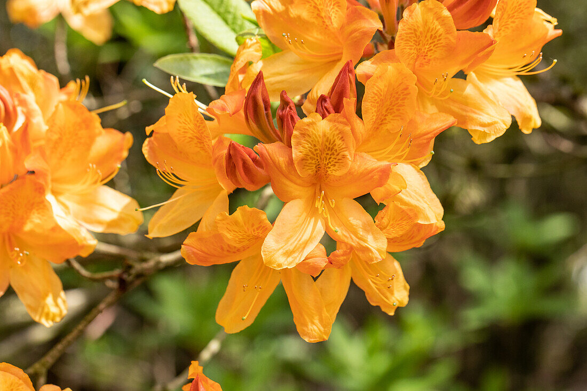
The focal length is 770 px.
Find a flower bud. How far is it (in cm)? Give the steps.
Pixel: (260, 112)
Opposite edges: (257, 74), (266, 143)
Size in pixels = sqrt((266 - 257)^2 + (143 - 74)^2) = 70 px
Actual size: about 2.4 cm
Distance = focal length * actual size / size in pixels = 770 * 2.4 / 70 = 26.4 cm
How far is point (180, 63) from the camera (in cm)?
32.3
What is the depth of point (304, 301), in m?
0.267
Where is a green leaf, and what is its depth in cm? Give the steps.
Pixel: (197, 68)
Opposite edges: (155, 62), (229, 71)
Size in pixels = sqrt((229 - 155)^2 + (71 - 62)^2) = 75 px
Actual size: about 3.2 cm
Distance = focal length * actual size / size in pixels = 770 * 3.2 / 75 = 32.9 cm
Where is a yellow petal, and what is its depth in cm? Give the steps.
Pixel: (104, 210)
Opposite edges: (57, 199), (142, 220)
Size in pixels = sqrt((142 - 57)^2 + (220 - 199)^2) = 88 px
Actual size: about 3.7 cm
Distance = focal length * actual size / size in pixels = 770 * 3.7 / 88 = 32.4 cm
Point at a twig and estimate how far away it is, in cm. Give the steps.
Pixel: (105, 303)
Opposite edges: (29, 374), (178, 250)
Size in pixels = sqrt((178 - 29)^2 + (374 - 250)^2) = 194 px
Actual size: about 8.0 cm
Distance = focal length * actual size / size in pixels = 770 * 8.0 / 194 = 31.8 cm
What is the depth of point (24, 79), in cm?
32.2
